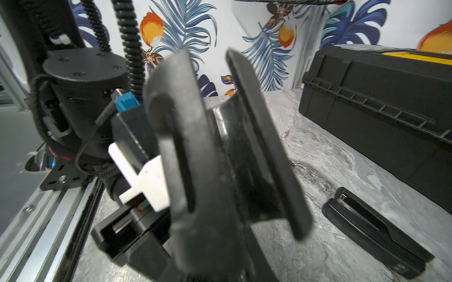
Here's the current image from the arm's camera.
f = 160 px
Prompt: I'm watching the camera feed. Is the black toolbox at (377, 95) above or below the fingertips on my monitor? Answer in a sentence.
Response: The black toolbox at (377, 95) appears above the fingertips in the picture.

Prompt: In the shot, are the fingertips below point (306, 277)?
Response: No.

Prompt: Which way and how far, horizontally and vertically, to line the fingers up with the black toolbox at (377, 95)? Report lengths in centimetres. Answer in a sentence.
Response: The in-plane displacement between the gripper axis and the black toolbox at (377, 95) amounts to 31.3 cm right and 1.8 cm up.

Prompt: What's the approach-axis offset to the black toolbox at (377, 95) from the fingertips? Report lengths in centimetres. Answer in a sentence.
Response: For the fingertips to be even with the black toolbox at (377, 95), the arm must advance 25.6 cm.

